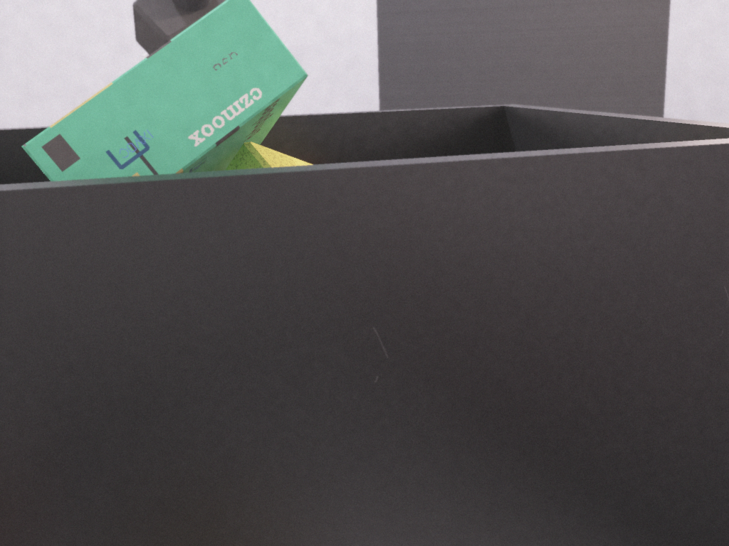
Input: Which is closer to the camera if you compare the box at (179,104) and the point at (453,131)?
(a) the box at (179,104)
(b) the point at (453,131)
Output: a
Input: Of the two, the point at (131,510) and the point at (365,106), which one is farther back?
(a) the point at (365,106)
(b) the point at (131,510)
Output: a
Input: how far between the point at (365,106) and the box at (179,104)
(a) 5.701 m
(b) 3.407 m
(c) 15.964 m
(d) 9.540 m
Output: b
Input: What depth would a depth sensor at the camera report for the point at (496,365)?
(a) 1.177 m
(b) 0.549 m
(c) 0.120 m
(d) 0.256 m
Output: d
Input: Determine whether the point at (374,440) is positioned at a distance of less than 0.6 m from the camera.
(a) No
(b) Yes
Output: b
Input: Looking at this photo, what's the depth of the point at (283,367)?
(a) 0.120 m
(b) 0.238 m
Output: b
Input: quick q: the point at (43,156) under 0.51 m from the cam?
(a) No
(b) Yes
Output: b
